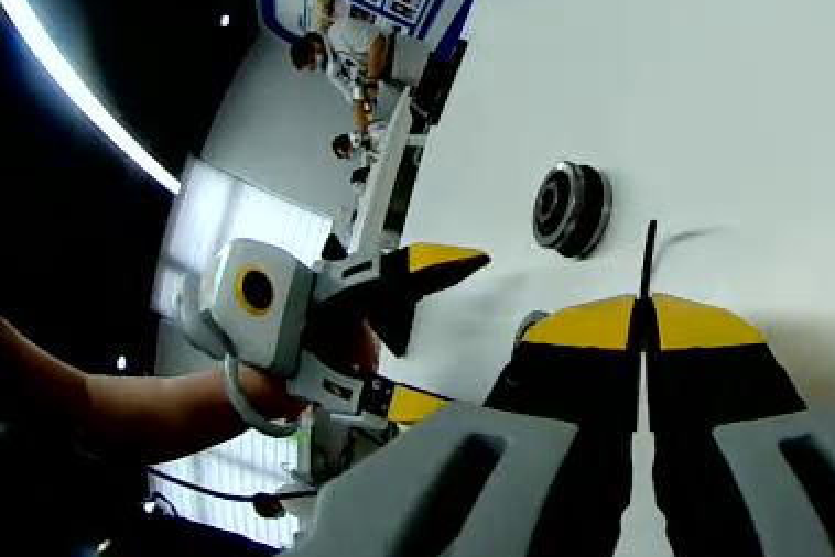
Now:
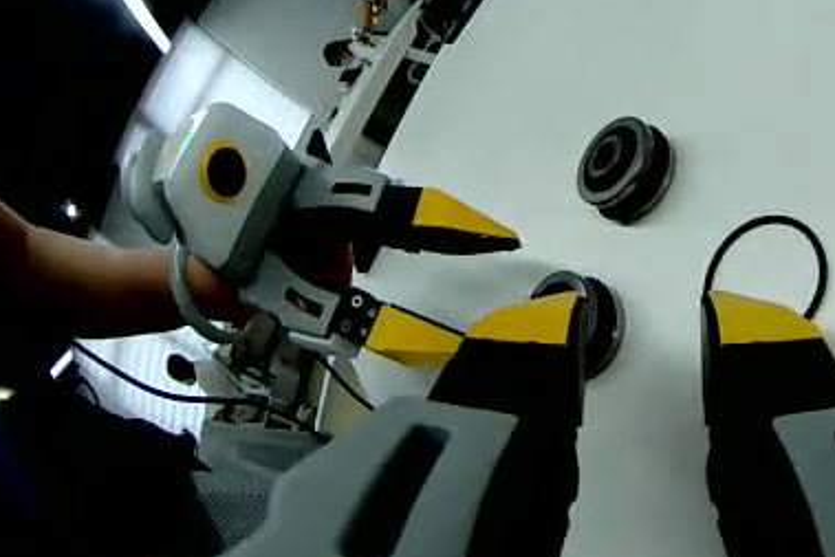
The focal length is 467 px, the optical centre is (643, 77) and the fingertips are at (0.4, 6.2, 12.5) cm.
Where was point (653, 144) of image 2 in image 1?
[584, 181]
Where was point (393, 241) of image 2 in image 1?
[401, 297]
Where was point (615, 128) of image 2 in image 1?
[553, 174]
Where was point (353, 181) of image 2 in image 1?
[358, 263]
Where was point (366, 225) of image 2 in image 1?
[376, 290]
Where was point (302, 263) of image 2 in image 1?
[331, 356]
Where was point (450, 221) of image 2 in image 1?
[437, 258]
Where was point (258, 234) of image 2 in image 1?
[294, 333]
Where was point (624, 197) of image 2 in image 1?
[568, 234]
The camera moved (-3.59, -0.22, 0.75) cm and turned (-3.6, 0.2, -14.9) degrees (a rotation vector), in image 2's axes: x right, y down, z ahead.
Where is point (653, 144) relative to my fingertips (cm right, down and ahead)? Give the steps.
In image 1: (584, 181)
Lens distortion: small
With the camera's turn undone = (584, 181) rotated by (3.6, -0.2, 14.9) degrees = (562, 132)
Shift in x = 562 − 653 = -91 px
Pixels from centre = 562 − 643 = -81 px
Depth = (focal length × move right − pixels from centre × move ahead) / shift = (467 × (-3.59) − (-81) × 0.75) / (-91) = (-1676.53 − (-60.75)) / (-91) = -1615.78 / (-91) = 17.8 cm
Right of the camera = (x − centre x) × depth / focal length = (653 − 643) × 17.8 / 467 = 0.4 cm
Down from the camera = (y − centre y) × depth / focal length = (144 − 77) × 17.8 / 467 = 2.6 cm
From the fingertips = (right, down, depth) − fingertips = (0.4, 2.6, 17.8) − (0.4, 6.2, 12.5) = (0.0, -3.6, 5.3) cm
Would the fingertips close on that exact spot? no
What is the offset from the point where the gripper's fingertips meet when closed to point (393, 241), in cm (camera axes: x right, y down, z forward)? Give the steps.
In image 1: (401, 297)
Lens distortion: too large to triangulate
Depth by eye ≈ 18.5 cm
Right of the camera ≈ -11.6 cm
Down from the camera ≈ 7.6 cm
From the fingertips = (right, down, depth) − fingertips = (-11.6, 7.6, 18.5) − (0.4, 6.2, 12.5) = (-12.0, 1.4, 6.0) cm
Would the fingertips close on that exact spot? no
